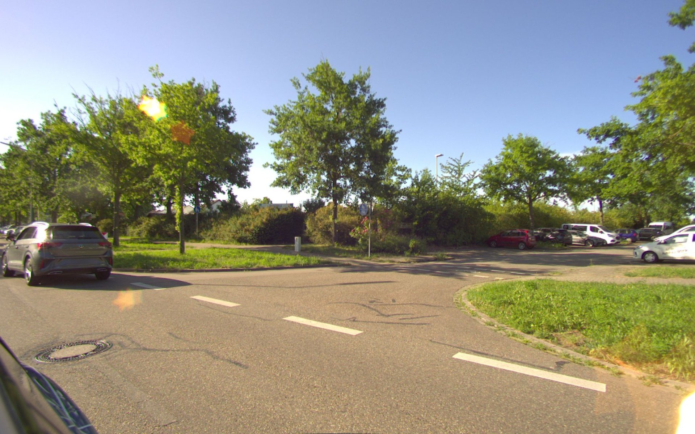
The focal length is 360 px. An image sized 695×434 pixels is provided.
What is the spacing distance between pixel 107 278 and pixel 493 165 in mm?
29806

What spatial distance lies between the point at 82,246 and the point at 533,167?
2962 centimetres

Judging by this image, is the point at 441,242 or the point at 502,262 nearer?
the point at 502,262

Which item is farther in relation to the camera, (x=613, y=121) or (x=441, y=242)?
(x=441, y=242)

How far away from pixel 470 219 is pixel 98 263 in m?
27.1

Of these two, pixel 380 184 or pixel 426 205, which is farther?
pixel 426 205

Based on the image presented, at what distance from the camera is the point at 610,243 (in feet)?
110

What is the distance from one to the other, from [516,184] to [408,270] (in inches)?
919

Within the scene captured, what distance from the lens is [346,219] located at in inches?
911

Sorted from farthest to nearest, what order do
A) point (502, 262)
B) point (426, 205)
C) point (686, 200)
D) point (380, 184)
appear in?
1. point (686, 200)
2. point (426, 205)
3. point (380, 184)
4. point (502, 262)

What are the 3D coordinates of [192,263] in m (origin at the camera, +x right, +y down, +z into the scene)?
(-5.67, 1.75, 13.69)

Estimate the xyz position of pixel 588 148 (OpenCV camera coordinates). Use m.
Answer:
(26.51, -7.06, 38.86)

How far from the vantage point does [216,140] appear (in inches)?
639

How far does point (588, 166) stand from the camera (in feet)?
122

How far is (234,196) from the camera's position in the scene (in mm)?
34067

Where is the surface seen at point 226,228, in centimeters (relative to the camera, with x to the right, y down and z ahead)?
(-908, 99, 2824)

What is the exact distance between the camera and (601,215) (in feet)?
146

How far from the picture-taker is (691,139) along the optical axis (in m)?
12.3

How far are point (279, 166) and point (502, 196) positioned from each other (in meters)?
21.0

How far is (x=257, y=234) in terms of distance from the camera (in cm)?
2594

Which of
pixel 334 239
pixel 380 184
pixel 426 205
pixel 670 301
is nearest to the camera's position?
pixel 670 301

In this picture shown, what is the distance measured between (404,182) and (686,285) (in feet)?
63.2

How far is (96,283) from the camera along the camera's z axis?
9464mm
